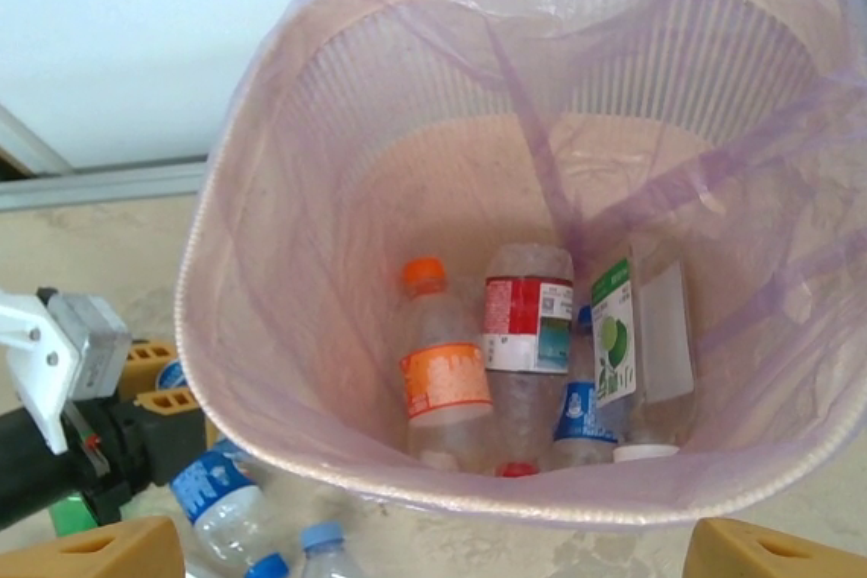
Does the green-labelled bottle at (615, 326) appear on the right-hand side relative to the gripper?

Yep

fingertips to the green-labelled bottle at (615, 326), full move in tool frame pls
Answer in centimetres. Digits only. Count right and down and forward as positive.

(12.0, 10.4, 28.9)

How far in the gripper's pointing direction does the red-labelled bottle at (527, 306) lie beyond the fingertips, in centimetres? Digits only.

28.8

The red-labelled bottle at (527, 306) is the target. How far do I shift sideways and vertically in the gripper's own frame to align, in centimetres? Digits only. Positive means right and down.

(6.0, 9.0)

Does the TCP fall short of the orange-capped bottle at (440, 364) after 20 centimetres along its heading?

Yep

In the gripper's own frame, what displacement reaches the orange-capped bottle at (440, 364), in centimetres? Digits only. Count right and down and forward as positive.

(0.4, 12.2, 26.7)

